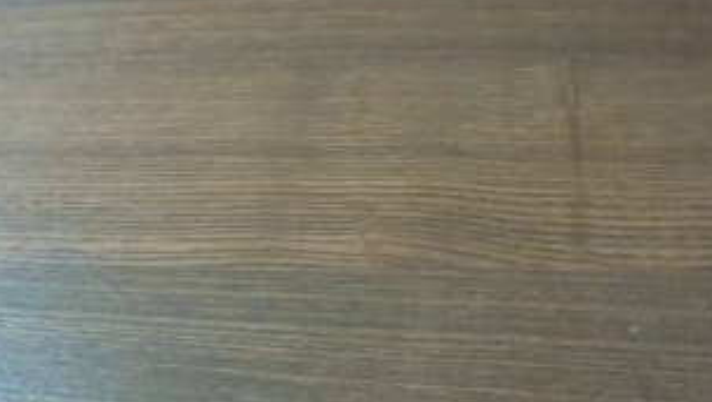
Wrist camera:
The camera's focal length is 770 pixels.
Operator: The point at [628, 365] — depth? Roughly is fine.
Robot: About 23 centimetres
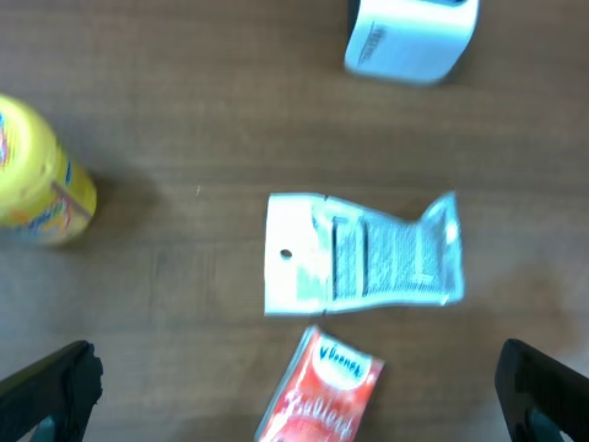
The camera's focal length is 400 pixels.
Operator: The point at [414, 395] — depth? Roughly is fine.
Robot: About 27 centimetres
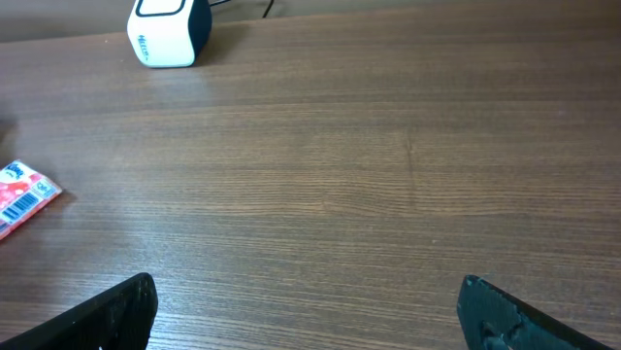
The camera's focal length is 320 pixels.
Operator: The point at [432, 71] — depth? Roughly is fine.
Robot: About 37 centimetres
